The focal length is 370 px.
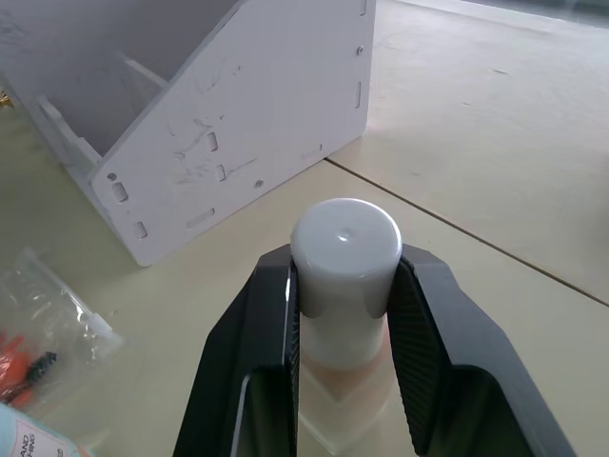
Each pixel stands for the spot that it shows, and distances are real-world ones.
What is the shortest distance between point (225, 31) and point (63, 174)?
193 millimetres

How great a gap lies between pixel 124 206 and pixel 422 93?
0.281 m

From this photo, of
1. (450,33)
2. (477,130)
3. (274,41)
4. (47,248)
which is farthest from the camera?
(450,33)

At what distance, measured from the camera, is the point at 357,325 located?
0.292 feet

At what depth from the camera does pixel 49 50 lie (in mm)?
218

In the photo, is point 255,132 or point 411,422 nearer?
point 411,422

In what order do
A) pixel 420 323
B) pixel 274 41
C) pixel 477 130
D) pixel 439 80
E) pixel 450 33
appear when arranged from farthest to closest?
pixel 450 33
pixel 439 80
pixel 477 130
pixel 274 41
pixel 420 323

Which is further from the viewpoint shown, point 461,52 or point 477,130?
point 461,52

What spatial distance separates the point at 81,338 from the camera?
0.612ft

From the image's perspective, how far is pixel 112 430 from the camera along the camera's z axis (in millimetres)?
156

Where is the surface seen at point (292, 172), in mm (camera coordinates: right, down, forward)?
(-8, -38, 267)

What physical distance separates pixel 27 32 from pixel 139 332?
0.179 m

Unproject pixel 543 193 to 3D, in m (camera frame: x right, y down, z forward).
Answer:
(0.161, -0.022, 0.249)

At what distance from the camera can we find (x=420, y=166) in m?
0.275

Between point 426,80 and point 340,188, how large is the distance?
0.590 feet

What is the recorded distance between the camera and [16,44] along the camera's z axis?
20.7cm

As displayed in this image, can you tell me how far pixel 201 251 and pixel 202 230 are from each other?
15mm

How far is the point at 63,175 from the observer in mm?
283

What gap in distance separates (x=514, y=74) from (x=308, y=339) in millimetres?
385

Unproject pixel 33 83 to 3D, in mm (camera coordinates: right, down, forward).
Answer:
(-162, -86, 221)

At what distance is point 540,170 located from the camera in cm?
26.5

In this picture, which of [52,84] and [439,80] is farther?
[439,80]

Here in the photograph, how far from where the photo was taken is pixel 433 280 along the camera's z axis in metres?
0.074
